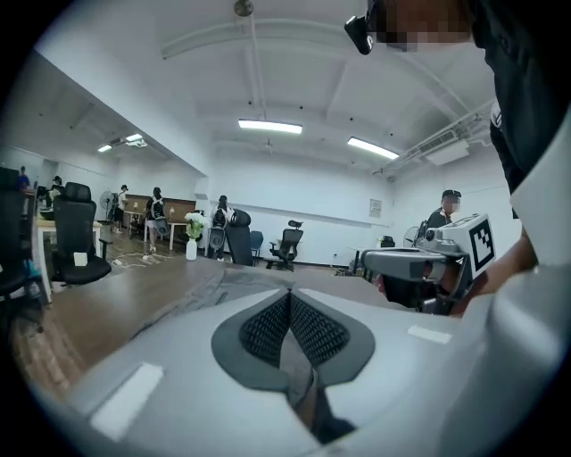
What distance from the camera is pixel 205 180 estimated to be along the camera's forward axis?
3.29 m

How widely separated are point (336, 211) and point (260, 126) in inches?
111.34

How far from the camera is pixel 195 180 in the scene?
11.014 feet

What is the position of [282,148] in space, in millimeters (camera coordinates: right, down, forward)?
(-139, -2105, 3344)

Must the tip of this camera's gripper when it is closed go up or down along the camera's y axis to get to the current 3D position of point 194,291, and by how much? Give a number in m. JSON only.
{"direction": "down", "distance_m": 0.132}

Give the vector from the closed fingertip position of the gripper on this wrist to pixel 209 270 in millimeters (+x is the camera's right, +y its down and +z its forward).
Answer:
(-413, 173, 512)

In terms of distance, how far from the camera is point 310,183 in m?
3.60

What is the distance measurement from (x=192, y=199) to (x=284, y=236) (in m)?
2.92

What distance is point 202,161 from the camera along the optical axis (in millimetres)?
2887

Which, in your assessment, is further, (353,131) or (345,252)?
(345,252)

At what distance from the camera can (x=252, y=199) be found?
3.52 metres

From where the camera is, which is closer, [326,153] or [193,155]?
[193,155]

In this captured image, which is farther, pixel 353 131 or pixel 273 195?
pixel 273 195

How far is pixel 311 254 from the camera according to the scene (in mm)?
3656

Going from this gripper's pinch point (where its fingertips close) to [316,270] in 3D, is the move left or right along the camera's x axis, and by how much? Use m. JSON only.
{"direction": "right", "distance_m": 0.731}

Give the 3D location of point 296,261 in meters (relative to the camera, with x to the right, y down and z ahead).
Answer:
(0.252, 0.959, 3.632)

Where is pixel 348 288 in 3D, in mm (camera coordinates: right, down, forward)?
(312, 320, 620)

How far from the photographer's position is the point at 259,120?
201.2cm

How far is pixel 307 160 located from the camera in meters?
3.58

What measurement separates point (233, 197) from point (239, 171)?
75.3 centimetres

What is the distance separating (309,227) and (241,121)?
289.9cm

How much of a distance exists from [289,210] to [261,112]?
2402 millimetres

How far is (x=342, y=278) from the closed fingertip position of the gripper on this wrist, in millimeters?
777

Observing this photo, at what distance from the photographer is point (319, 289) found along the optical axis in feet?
1.93

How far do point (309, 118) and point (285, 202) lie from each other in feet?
6.86
